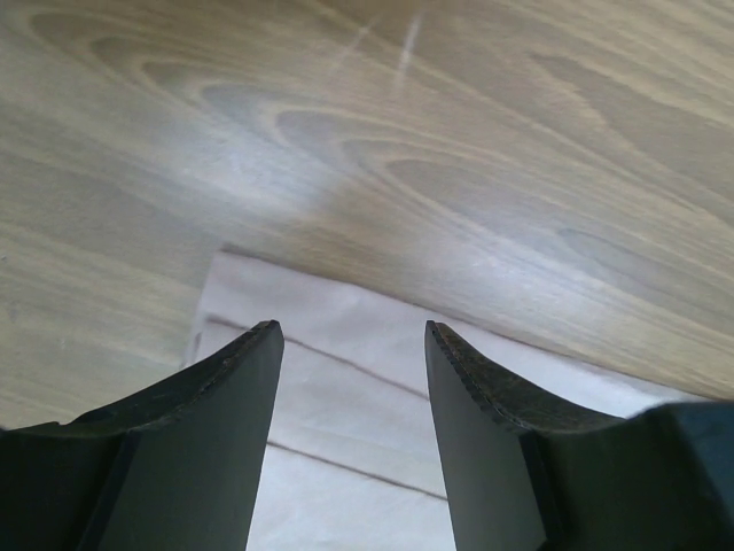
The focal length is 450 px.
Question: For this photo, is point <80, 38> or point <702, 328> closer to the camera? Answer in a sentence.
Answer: Point <80, 38> is closer to the camera.

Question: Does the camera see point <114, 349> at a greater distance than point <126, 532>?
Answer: yes

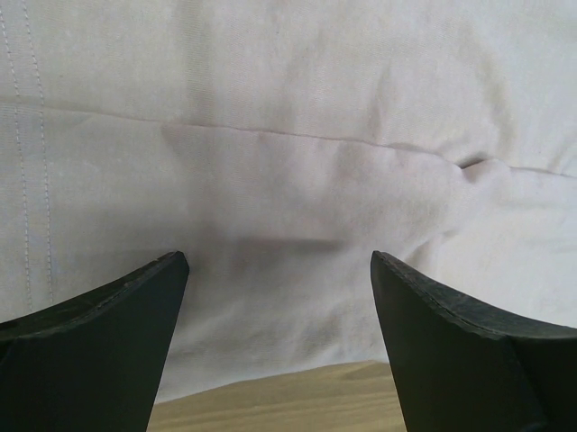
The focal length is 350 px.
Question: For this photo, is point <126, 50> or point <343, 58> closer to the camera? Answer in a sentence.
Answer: Point <126, 50> is closer to the camera.

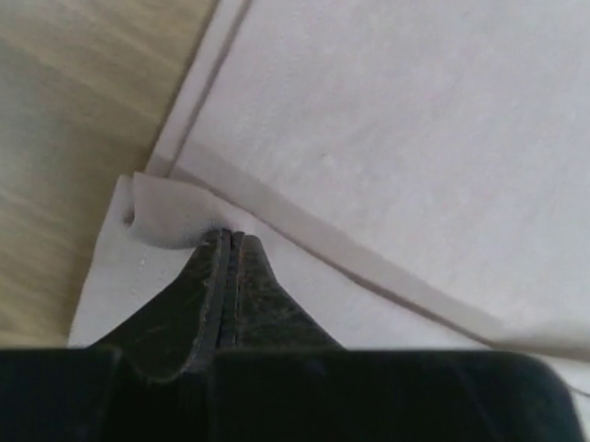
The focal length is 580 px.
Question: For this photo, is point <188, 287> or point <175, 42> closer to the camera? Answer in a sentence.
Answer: Point <188, 287> is closer to the camera.

